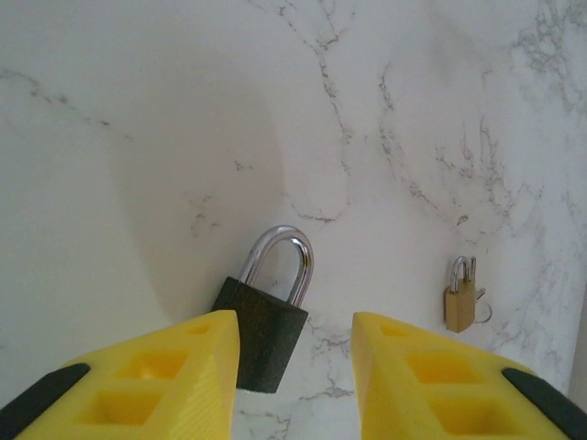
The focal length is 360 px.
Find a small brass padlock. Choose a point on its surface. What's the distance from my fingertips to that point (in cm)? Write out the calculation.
Where the fingertips would meet: pixel (295, 330), depth: about 9.5 cm
Small brass padlock: pixel (460, 307), depth: about 20.7 cm
Forward = object depth - fingertip depth = 20.7 - 9.5 = 11.2 cm
Right of the fingertips: about 9.7 cm
Down from the fingertips: about 2.2 cm
Distance = sqrt(forward^2 + right^2 + down^2) = sqrt(11.2^2 + 9.7^2 + 2.2^2) = 15.0 cm
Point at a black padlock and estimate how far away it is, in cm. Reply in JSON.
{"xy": [264, 334], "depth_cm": 10.6}
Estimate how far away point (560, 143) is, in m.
0.33
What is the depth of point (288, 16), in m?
0.12
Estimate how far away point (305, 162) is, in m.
0.13
